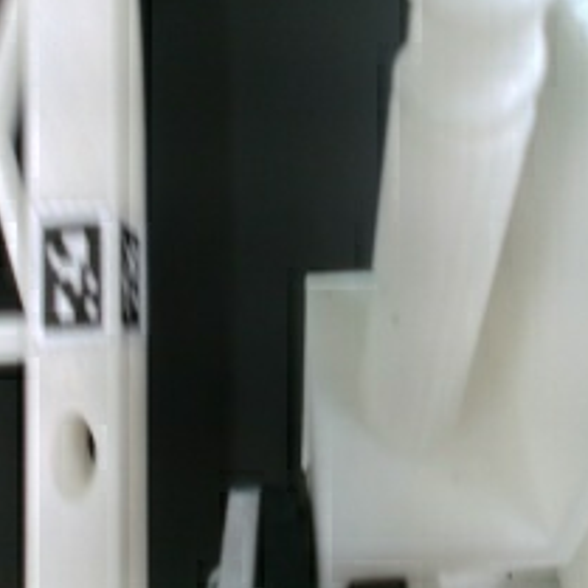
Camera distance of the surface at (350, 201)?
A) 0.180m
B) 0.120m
A)
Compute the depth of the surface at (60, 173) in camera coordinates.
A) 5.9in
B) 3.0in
A)
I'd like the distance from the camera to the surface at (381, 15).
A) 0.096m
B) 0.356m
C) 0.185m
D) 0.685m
C)
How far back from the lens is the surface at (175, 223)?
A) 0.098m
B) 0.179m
B)
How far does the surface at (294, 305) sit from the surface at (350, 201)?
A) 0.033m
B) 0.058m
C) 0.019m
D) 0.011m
A)
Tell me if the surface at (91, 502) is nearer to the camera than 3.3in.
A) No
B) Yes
A)
